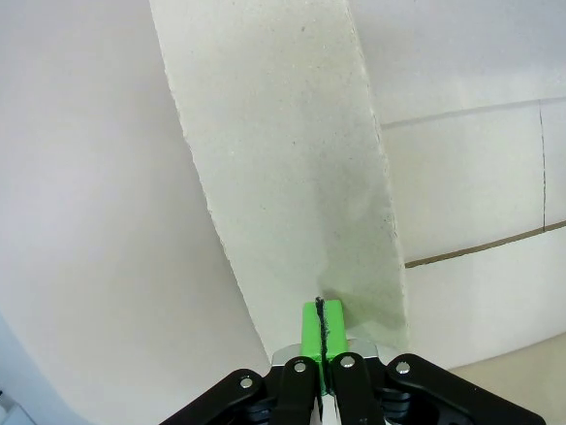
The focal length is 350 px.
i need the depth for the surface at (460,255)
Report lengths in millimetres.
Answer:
226 mm
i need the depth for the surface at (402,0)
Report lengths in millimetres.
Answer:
174 mm
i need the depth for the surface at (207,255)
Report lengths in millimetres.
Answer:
256 mm
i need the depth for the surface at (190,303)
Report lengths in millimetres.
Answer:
277 mm
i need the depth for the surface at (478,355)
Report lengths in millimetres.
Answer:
257 mm
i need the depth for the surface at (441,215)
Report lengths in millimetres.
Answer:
219 mm
